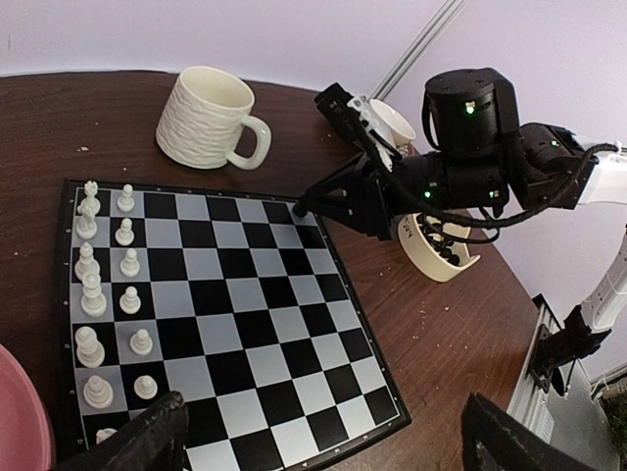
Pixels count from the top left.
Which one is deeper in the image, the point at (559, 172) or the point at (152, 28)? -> The point at (152, 28).
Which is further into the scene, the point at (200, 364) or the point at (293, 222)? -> the point at (293, 222)
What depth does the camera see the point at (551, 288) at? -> I'd estimate 27.3 inches.
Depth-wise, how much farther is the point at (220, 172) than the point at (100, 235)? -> I'd say 5.7 inches.
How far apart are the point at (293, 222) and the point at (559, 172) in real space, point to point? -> Around 10.7 inches.
